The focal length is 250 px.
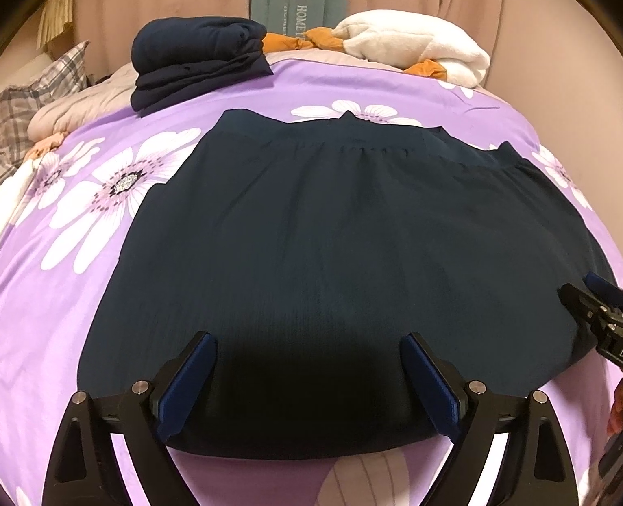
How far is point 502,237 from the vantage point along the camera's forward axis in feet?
0.56

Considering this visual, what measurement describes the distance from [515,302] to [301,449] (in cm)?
16.4

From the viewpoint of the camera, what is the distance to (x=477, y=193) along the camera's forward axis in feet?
0.69

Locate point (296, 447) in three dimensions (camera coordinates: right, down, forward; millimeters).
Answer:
(-7, 87, 88)

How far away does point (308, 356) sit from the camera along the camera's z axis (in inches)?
4.38

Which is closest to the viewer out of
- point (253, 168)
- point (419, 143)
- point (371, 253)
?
point (371, 253)

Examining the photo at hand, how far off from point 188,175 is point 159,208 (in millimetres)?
49

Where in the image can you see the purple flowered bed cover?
[68, 253]

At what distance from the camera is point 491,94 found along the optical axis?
54.7 cm

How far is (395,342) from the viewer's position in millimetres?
116

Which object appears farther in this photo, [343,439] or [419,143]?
[419,143]

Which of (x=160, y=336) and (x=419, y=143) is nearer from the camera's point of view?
(x=160, y=336)

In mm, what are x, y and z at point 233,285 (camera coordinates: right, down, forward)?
(-44, 18, 135)

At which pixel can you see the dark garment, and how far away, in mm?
(344,248), 156 mm

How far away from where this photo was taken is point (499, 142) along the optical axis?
413 mm

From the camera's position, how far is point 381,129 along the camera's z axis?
0.28 metres

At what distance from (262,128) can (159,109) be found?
33.2 cm

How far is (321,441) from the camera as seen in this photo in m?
0.09

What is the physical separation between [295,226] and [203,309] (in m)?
0.08
